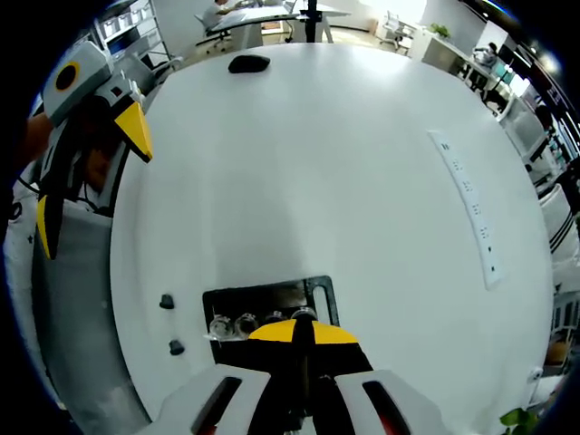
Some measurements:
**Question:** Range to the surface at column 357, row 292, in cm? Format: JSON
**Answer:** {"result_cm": 18.6}

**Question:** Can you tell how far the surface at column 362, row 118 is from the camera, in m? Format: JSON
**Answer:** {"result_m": 0.259}

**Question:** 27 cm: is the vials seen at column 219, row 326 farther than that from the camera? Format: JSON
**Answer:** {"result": false}

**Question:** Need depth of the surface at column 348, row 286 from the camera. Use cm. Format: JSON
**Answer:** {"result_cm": 18.8}

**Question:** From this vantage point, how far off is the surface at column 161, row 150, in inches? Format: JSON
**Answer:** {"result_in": 9.3}

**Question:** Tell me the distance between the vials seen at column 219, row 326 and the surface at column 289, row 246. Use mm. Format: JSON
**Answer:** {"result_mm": 105}

